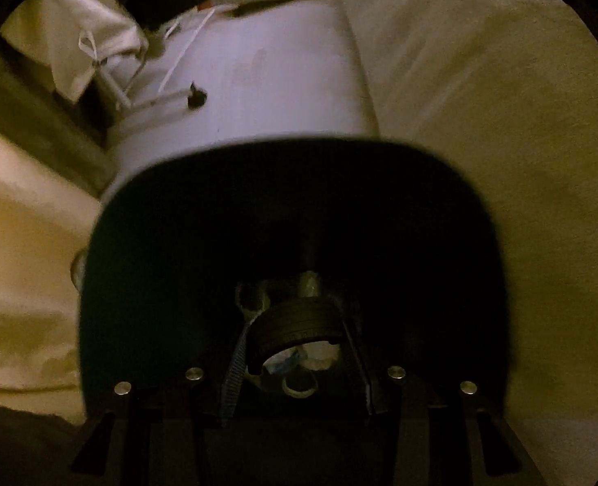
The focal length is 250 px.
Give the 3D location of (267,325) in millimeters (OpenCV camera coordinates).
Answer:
(-14, 36, 105)

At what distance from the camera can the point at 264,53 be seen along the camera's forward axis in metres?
0.563

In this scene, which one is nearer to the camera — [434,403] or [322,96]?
[434,403]

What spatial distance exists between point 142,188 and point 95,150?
0.489m

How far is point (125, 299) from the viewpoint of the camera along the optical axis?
0.131 meters

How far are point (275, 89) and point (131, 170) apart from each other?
38.8 centimetres

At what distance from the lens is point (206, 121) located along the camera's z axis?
0.495 metres

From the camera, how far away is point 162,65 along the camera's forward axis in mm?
570

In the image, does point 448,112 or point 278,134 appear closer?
point 448,112

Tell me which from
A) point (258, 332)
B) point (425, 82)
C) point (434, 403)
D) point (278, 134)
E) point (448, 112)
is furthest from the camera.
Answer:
point (278, 134)

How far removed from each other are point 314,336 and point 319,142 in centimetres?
8.4

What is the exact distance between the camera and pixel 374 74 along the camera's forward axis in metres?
0.322

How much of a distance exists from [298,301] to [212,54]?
0.832 meters

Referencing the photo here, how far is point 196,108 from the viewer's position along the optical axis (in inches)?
20.16

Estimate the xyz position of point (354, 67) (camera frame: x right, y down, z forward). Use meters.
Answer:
(0.140, -0.443, 0.508)

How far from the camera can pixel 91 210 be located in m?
0.384

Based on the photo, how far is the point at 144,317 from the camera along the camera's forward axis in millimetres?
149
